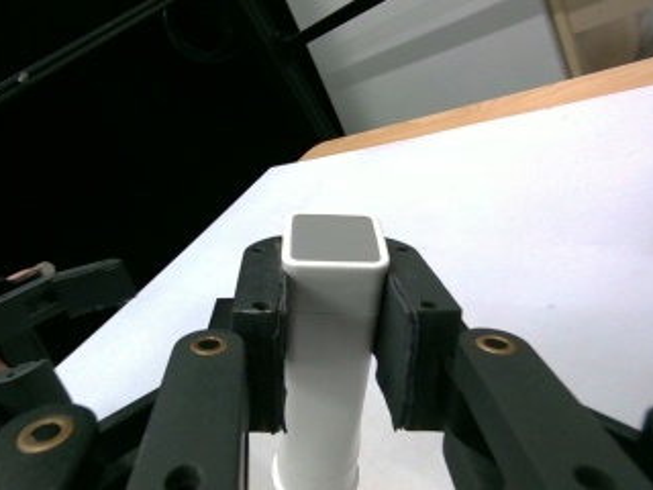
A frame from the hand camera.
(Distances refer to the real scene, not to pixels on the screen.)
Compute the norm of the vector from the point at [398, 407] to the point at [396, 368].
0.7 centimeters
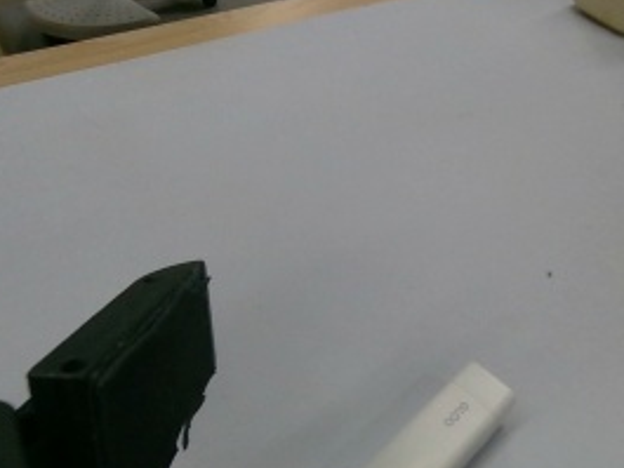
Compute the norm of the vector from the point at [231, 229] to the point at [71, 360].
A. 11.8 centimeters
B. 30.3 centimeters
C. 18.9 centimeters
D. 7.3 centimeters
C
